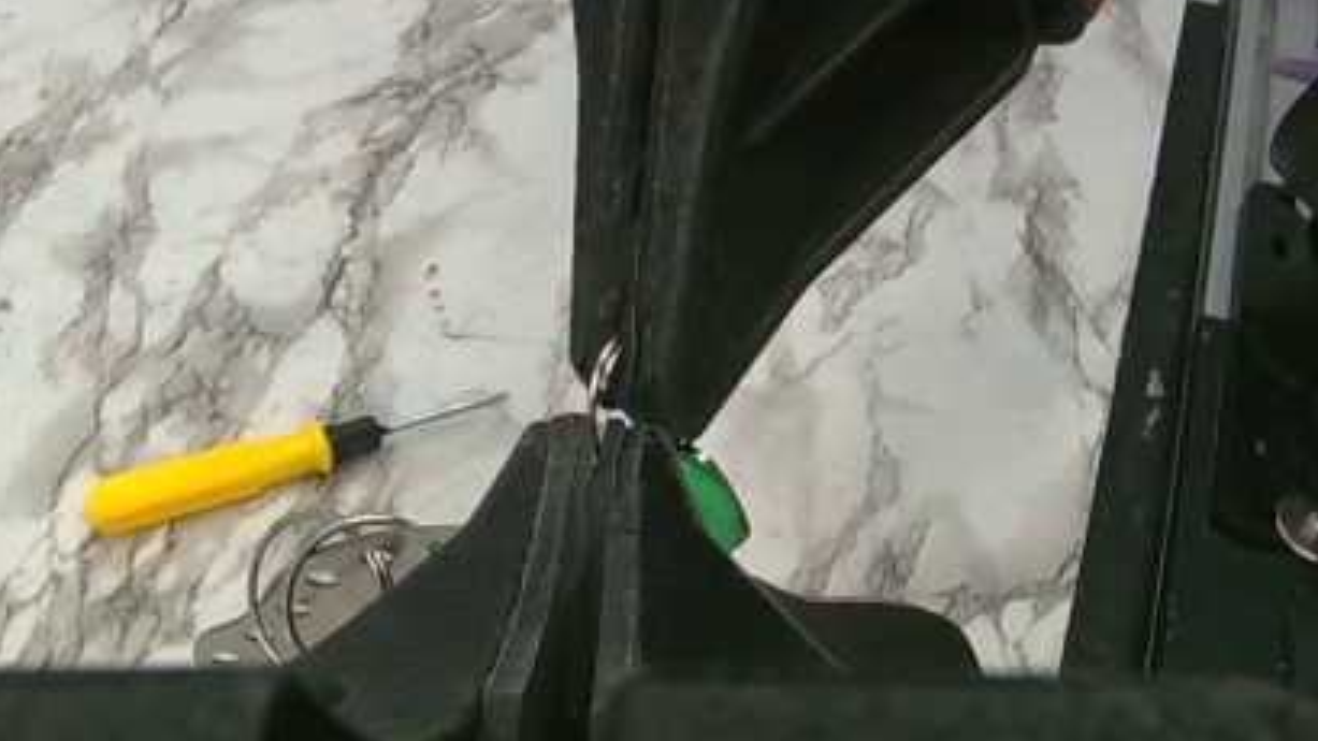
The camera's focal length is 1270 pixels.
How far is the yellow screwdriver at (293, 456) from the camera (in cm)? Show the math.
Physical span: about 14.9 cm
Edge pixels: (84, 513), (504, 399)
Apparent span = sqrt((504 - 84)^2 + (513 - 399)^2) = 435 px
Distance from the camera = focal length * physical span / apparent span = 1270 * 14.9 / 435 = 43.5 cm
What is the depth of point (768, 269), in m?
0.17
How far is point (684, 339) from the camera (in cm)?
16.0
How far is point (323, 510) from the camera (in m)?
0.44
